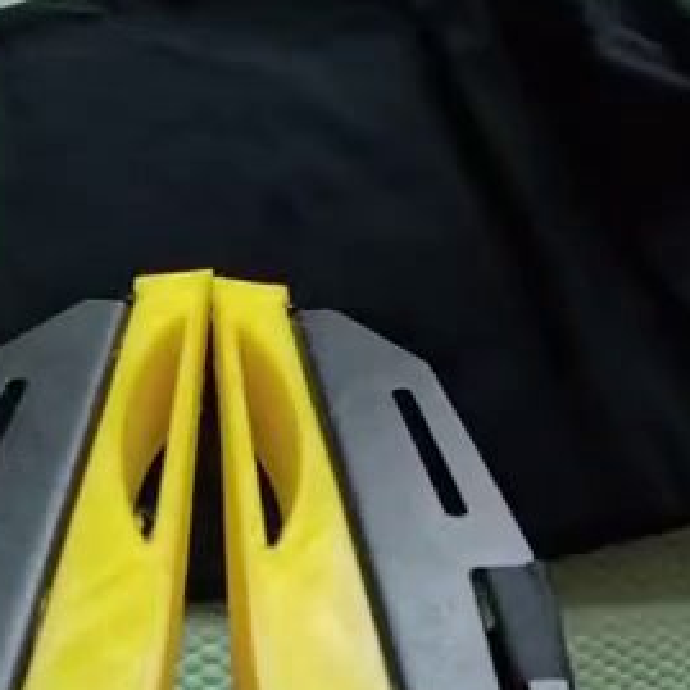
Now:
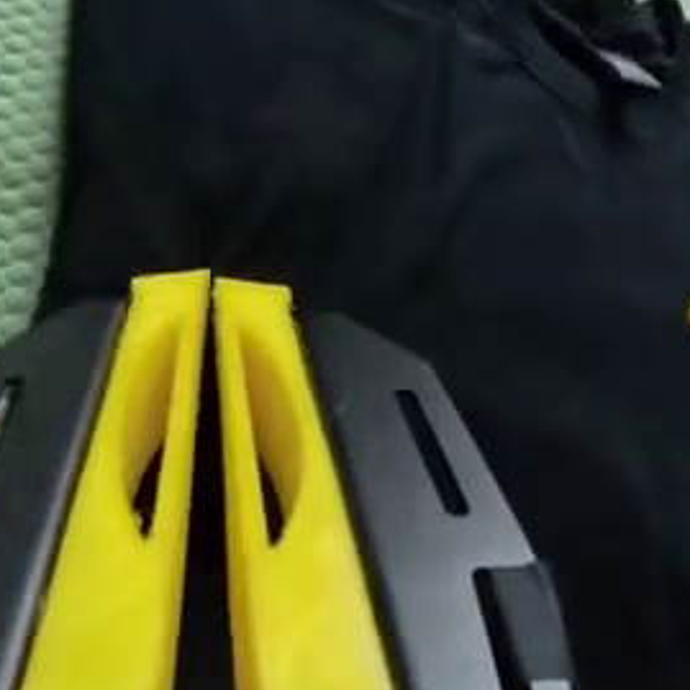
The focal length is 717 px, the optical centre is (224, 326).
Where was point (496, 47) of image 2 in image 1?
[435, 164]
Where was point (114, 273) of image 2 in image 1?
hidden
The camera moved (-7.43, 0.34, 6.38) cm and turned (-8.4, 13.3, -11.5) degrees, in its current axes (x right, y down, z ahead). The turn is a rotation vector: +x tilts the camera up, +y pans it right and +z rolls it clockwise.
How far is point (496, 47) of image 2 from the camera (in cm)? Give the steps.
Same point in image 1: (435, 164)
Lens distortion: too large to triangulate
Depth by eye ≈ 28.9 cm
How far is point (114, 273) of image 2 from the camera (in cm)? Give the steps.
Same point in image 1: hidden, so can't triangulate
Depth by eye ≈ 19.6 cm
